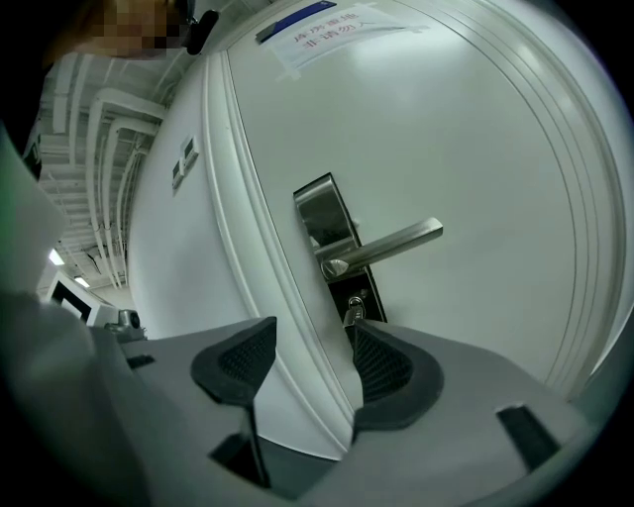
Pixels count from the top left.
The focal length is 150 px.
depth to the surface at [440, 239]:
164 mm.
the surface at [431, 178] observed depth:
158 mm.
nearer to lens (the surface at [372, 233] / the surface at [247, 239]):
The surface at [372, 233].
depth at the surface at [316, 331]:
253 mm.
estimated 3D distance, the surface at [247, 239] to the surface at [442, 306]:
339 mm.
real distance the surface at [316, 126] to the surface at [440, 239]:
253 mm.
